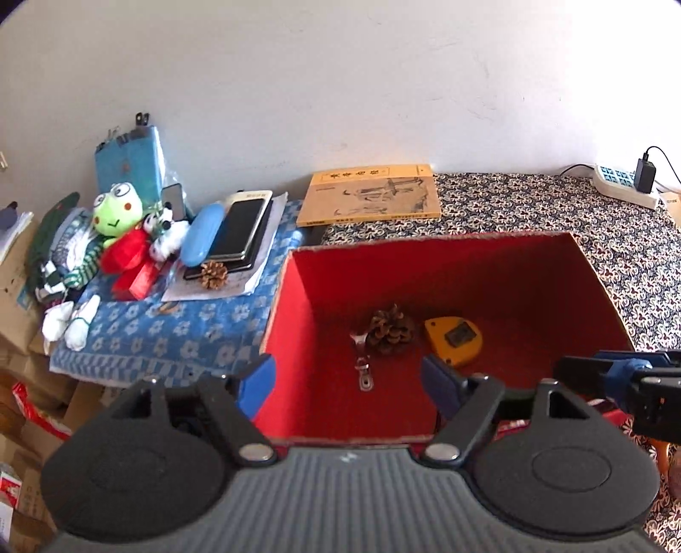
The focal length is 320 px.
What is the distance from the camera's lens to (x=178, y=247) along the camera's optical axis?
0.523 meters

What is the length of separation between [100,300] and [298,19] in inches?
27.43

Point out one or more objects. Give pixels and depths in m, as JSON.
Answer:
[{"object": "red box", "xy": [490, 264], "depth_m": 0.297}, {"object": "metal clip", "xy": [364, 377], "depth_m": 0.326}, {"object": "yellow tape measure", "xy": [456, 340], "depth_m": 0.319}, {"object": "pinecone", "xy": [390, 330], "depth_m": 0.326}]

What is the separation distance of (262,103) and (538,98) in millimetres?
549

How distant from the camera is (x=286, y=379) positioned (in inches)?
10.37

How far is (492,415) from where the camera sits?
0.073 metres

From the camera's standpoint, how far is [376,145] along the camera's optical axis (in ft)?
1.967

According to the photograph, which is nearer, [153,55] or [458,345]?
[458,345]

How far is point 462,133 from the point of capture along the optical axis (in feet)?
1.811

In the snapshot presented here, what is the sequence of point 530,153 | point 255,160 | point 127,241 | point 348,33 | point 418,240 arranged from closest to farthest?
point 418,240
point 348,33
point 127,241
point 530,153
point 255,160

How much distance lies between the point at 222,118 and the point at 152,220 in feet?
0.855

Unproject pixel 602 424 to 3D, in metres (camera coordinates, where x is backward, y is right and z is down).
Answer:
(-0.058, 0.067, 0.038)

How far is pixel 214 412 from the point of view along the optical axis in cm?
7.2

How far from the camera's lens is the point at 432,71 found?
0.471m

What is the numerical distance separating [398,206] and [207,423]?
502 mm

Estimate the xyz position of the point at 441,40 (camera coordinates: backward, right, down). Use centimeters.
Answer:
(-42.4, 16.0, -42.9)

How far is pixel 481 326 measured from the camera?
34.4cm

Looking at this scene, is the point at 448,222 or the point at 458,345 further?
the point at 448,222
